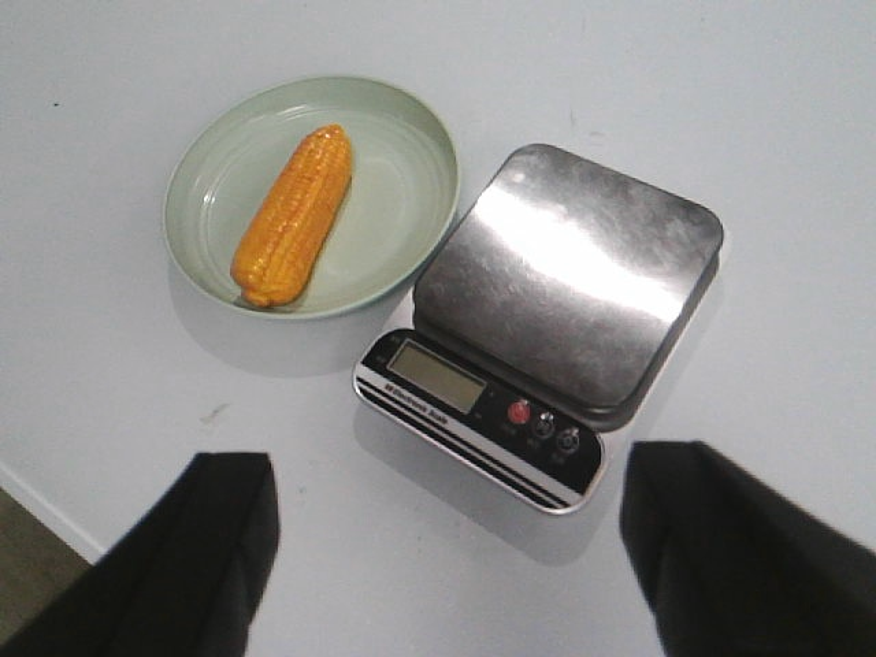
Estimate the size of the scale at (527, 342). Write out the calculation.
Actual size ≈ 19.5 cm
Edges: (456, 457), (630, 177)
Size in pixels = √((630 − 456)² + (457 − 177)²) = 330 px
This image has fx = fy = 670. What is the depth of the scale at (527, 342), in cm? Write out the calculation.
Depth = focal length × actual size ÷ size in pixels = 670 × 19.5 ÷ 330 = 39.6 cm
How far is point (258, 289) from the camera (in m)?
0.397
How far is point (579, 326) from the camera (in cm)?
36.3
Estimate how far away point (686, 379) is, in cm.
38.1
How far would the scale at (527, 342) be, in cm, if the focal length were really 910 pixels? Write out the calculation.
Depth = focal length × actual size ÷ size in pixels = 910 × 19.5 ÷ 330 = 53.8 cm
